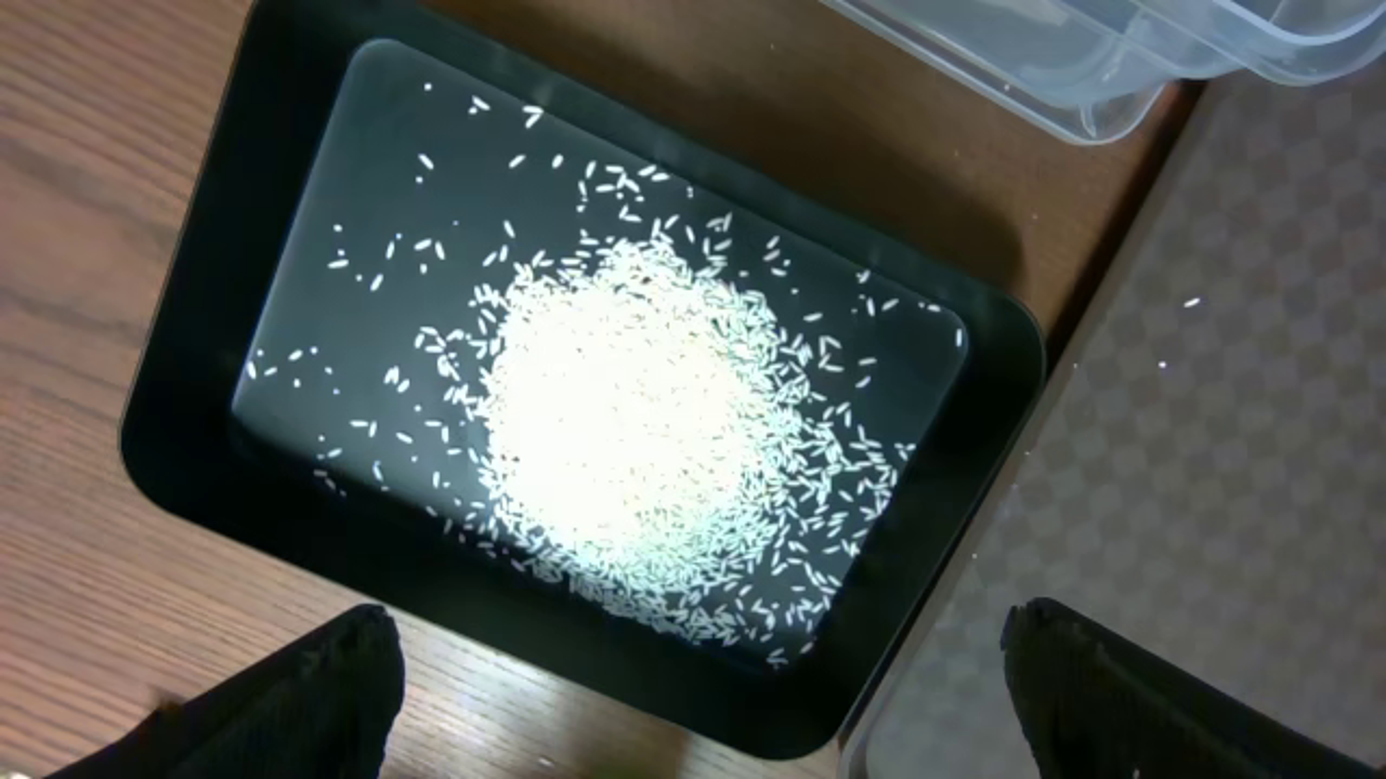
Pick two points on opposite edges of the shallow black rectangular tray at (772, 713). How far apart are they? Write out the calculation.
Physical size ≈ 27.6 cm
Edge pixels: (189, 215), (955, 538)
Size in pixels = √((955 - 189)² + (538 - 215)²) = 831 px
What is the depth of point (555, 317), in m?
0.261
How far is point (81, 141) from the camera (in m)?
0.253
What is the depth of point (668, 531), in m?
0.278
